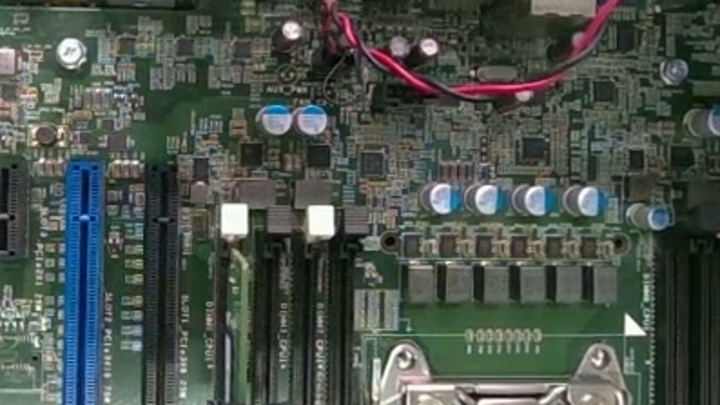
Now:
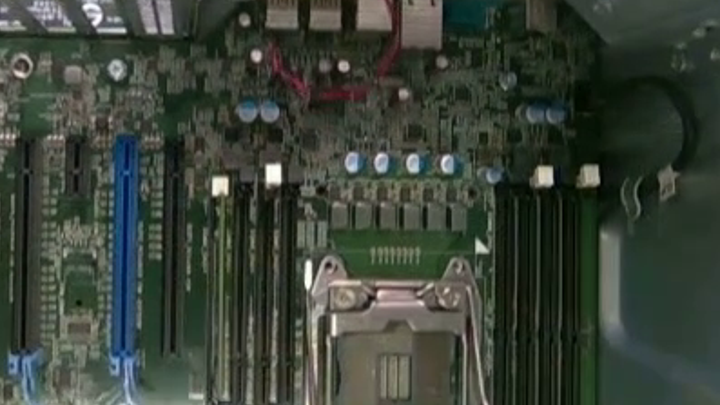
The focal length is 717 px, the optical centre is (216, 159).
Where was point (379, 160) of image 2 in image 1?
[484, 195]
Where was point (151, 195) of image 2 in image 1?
[125, 250]
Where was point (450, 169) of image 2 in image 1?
[593, 209]
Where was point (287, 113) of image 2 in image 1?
[337, 122]
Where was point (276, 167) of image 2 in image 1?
[325, 209]
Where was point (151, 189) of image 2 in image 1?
[125, 241]
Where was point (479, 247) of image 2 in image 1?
[630, 328]
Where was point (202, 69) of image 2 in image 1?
[204, 53]
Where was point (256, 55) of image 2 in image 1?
[291, 30]
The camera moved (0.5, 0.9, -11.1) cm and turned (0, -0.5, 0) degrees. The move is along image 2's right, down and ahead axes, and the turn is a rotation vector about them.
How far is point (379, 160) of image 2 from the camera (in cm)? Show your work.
In image 1: (484, 195)
Lens distortion: small
Without the rotation = (484, 195) rotated by (0, 0.5, 0) degrees = (491, 195)
Shift in x = 491 - 379 = 112 px
Pixels from centre = 491 - 216 = 275 px
Depth = (focal length * move right - pixels from centre * move ahead) / shift = (717 * 0.5 - 275 * (-11.1)) / 112 = (358.5 - (-3052.5)) / 112 = 3411 / 112 = 30.5 cm
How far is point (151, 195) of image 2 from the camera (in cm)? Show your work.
In image 1: (125, 250)
Lens distortion: small
Without the rotation = (125, 250) rotated by (0, 0.5, 0) degrees = (131, 250)
Shift in y = 250 - 195 = 55 px
Pixels from centre = 250 - 159 = 91 px
Depth = (focal length * move down - pixels from centre * move ahead) / shift = (717 * 0.9 - 91 * (-11.1)) / 55 = (645.3 - (-1010.1)) / 55 = 1655.4 / 55 = 30.1 cm
